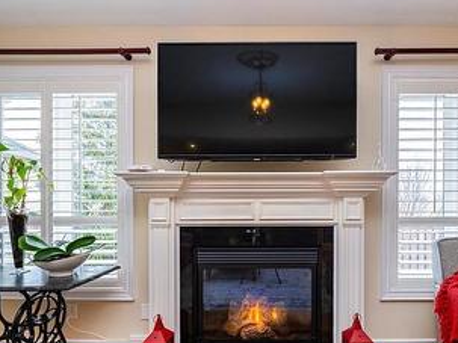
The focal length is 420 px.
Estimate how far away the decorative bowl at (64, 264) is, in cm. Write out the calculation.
Edge pixels: (35, 265), (89, 255)
True size: about 31.1 cm
Size in the image = sqrt((89 - 35)^2 + (265 - 255)^2) = 55 px
Distance = focal length * true size / size in the image = 420 * 31.1 / 55 = 237.5 cm
